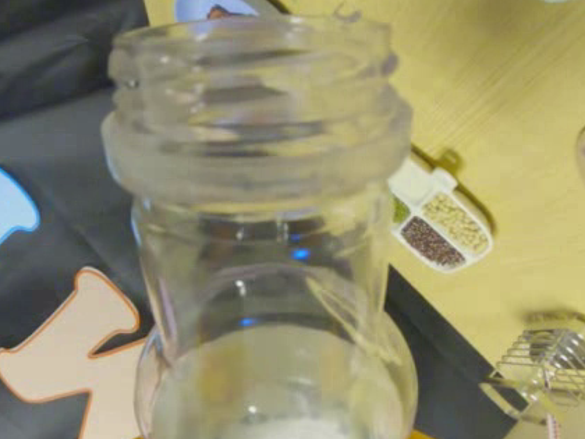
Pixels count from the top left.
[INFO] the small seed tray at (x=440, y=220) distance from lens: 39.7 cm
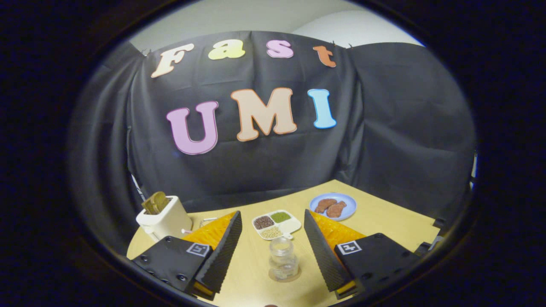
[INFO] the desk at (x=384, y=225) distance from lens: 33.0 cm
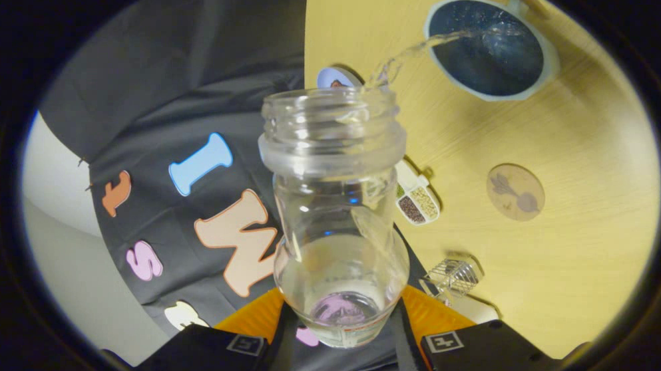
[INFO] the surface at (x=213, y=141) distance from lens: 73.7 cm
